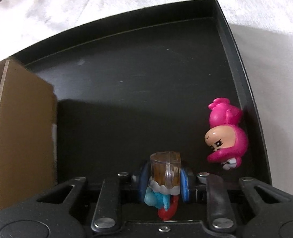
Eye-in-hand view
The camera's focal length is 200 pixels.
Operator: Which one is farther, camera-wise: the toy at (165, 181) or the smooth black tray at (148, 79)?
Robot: the smooth black tray
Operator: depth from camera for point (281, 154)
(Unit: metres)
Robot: 0.164 m
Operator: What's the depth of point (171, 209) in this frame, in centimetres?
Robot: 12.4 cm
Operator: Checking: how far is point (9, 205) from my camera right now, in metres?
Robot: 0.124 m
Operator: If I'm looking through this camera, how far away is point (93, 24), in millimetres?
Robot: 229 mm
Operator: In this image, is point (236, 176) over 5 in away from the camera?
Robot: yes
